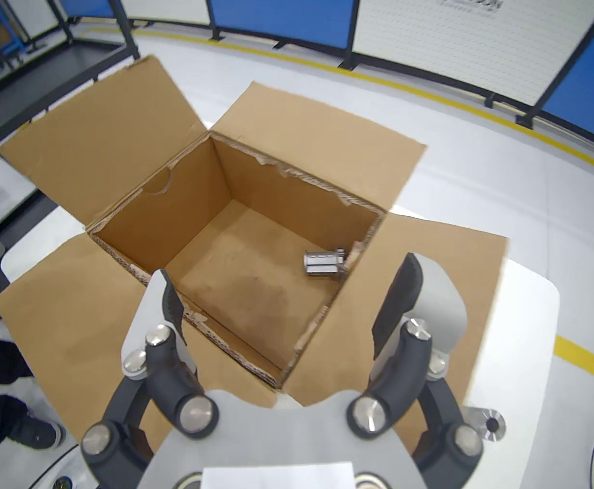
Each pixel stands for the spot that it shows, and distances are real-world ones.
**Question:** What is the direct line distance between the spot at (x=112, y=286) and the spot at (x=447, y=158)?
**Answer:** 177 centimeters

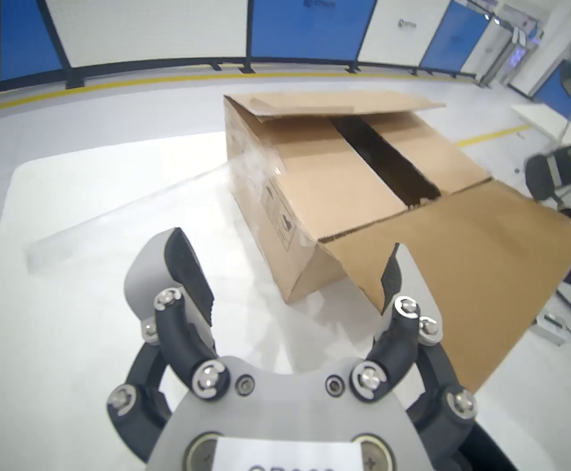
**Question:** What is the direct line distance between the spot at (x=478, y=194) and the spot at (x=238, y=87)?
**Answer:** 218 centimeters

